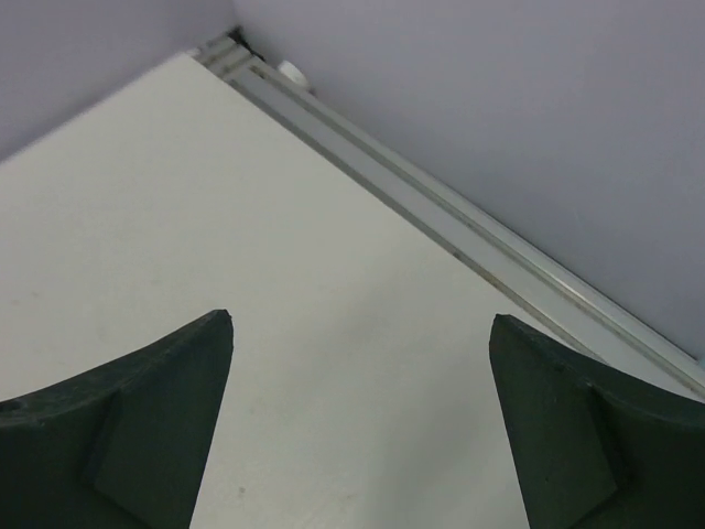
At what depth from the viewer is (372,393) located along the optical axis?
0.32 meters

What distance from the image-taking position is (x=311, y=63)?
0.51 meters

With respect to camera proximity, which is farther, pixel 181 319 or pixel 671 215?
pixel 181 319

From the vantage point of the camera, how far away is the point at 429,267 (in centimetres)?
36.8

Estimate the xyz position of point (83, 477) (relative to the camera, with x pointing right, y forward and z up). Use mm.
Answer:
(-41, 74, -32)

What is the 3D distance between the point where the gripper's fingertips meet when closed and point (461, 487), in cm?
19.1

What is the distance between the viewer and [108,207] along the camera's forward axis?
444 mm

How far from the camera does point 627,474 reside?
0.230 ft

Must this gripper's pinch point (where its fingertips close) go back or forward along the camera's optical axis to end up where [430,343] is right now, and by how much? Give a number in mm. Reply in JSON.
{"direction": "forward", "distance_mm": 187}

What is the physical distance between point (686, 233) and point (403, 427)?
0.21 meters

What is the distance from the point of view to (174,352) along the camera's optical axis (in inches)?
4.26

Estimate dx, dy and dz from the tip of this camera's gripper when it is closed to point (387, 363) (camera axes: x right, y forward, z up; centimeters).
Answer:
(2.2, 18.4, -5.1)

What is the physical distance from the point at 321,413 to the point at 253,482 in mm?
59

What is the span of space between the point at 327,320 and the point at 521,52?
0.22m

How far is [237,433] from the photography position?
322 millimetres

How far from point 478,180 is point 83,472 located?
15.09 inches

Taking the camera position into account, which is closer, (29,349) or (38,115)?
(29,349)

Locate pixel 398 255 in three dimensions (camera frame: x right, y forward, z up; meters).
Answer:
(0.036, 0.377, 0.007)

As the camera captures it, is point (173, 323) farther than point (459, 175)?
No

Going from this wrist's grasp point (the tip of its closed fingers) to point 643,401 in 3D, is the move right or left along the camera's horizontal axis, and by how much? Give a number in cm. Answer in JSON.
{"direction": "right", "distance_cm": 4.7}

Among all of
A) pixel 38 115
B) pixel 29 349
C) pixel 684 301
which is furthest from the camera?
pixel 38 115

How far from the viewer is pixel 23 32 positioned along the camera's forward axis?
0.44 metres

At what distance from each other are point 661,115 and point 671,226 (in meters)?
0.08

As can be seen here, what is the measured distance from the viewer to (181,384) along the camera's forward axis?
11.0cm

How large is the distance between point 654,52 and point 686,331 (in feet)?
0.67

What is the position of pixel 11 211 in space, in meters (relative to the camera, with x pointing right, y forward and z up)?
(-0.321, 0.458, 0.051)

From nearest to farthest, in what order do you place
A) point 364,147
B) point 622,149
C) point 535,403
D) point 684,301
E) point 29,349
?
point 535,403
point 622,149
point 684,301
point 29,349
point 364,147
